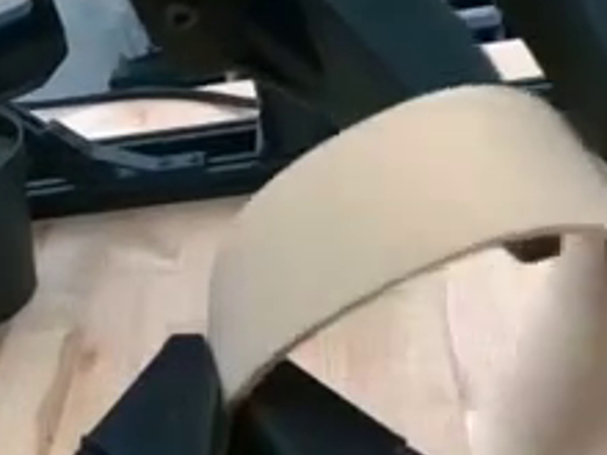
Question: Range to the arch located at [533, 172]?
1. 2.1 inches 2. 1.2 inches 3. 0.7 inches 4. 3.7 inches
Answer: 4.

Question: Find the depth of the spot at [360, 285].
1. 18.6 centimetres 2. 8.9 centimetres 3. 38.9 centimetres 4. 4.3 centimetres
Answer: 2.

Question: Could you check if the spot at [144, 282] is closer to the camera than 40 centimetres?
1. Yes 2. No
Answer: 2.

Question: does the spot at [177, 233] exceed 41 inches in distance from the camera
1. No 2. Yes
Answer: 1.

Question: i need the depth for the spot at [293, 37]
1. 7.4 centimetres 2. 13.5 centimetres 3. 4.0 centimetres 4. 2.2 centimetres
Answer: 2.

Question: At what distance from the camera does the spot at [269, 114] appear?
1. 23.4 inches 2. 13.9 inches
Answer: 1.

